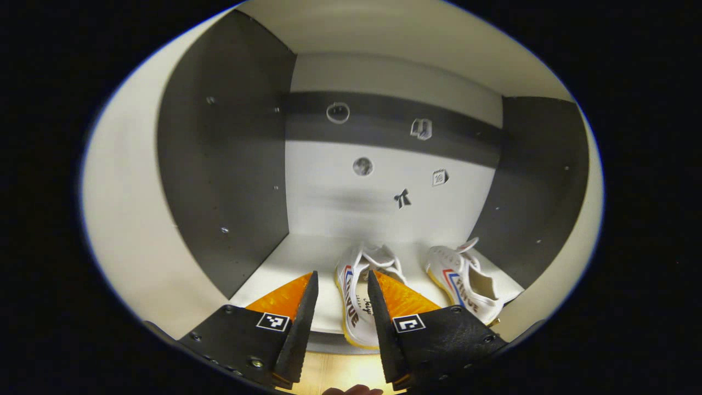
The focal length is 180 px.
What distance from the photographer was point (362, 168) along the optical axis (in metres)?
0.341

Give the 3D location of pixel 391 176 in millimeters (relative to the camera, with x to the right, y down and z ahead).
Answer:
(85, -52, 345)

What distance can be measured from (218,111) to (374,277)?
0.762 feet

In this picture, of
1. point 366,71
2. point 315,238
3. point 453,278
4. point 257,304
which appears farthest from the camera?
point 315,238

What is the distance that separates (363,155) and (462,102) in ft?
0.888

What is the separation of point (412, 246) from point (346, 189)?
0.700ft

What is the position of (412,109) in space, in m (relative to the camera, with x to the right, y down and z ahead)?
(0.124, -0.201, 0.289)

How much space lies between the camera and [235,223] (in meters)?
0.184

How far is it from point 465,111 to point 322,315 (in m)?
0.483

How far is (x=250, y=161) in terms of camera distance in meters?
0.212

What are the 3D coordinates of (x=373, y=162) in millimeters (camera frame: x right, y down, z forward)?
(46, -81, 336)

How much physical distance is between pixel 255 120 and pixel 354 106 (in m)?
0.186

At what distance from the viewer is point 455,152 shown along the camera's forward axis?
1.033 feet

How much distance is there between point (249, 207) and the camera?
221 mm

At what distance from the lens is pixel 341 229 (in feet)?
1.300

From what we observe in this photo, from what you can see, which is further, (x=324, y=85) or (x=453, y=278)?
(x=324, y=85)

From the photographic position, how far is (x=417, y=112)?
0.953ft

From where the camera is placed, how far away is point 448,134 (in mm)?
303

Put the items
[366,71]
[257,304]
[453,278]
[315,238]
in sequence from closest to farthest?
1. [257,304]
2. [453,278]
3. [366,71]
4. [315,238]

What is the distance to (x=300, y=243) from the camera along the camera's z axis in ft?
1.122

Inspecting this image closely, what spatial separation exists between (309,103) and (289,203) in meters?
0.246

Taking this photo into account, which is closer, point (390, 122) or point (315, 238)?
point (390, 122)

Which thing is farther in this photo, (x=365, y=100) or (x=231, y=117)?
(x=365, y=100)
